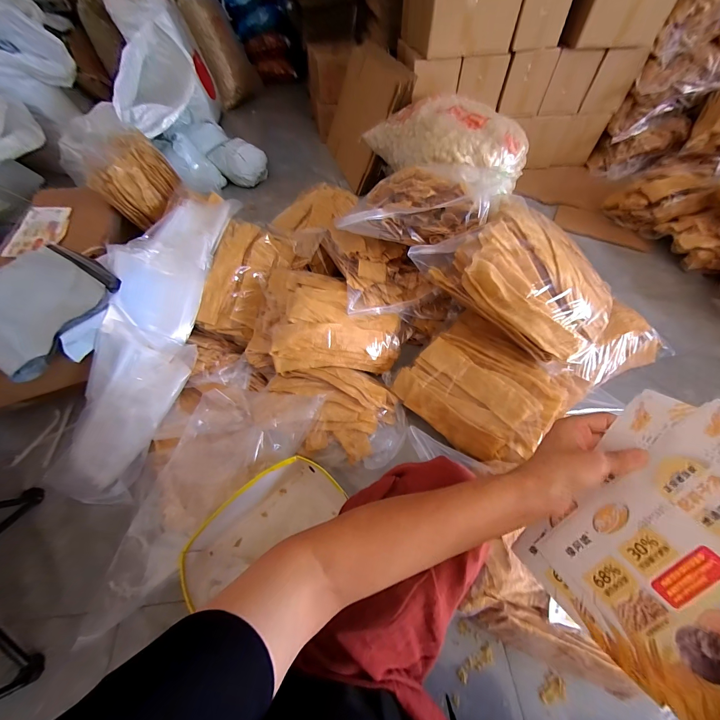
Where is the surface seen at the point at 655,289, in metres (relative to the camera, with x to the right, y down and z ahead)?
(1.105, -0.263, 1.145)

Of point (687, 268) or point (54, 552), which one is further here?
point (687, 268)

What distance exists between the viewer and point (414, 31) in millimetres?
1192

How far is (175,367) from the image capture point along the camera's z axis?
0.832 meters

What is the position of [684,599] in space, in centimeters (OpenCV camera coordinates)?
(25.9, 19.1, 24.4)

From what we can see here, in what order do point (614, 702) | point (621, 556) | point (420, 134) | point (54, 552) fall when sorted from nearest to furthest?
point (621, 556), point (614, 702), point (54, 552), point (420, 134)

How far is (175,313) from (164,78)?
1037 millimetres

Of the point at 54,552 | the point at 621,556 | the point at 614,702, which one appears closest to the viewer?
the point at 621,556

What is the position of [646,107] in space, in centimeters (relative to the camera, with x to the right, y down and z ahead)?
(131.4, -115.6, 140.2)

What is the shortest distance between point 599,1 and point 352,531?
1.892 meters

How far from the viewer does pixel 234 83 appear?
1.832 m

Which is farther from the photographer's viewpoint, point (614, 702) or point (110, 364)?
point (110, 364)

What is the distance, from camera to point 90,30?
1576 millimetres

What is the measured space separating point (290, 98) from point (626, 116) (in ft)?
6.260

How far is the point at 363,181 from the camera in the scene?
1423 millimetres

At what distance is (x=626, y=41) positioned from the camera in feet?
3.967

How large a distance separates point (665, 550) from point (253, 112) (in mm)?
2598

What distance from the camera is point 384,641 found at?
337mm

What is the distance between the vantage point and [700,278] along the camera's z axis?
44.49 inches

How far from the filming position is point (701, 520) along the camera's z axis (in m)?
0.249

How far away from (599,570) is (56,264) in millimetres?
1317

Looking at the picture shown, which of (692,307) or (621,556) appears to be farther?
(692,307)

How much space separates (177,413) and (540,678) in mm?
990
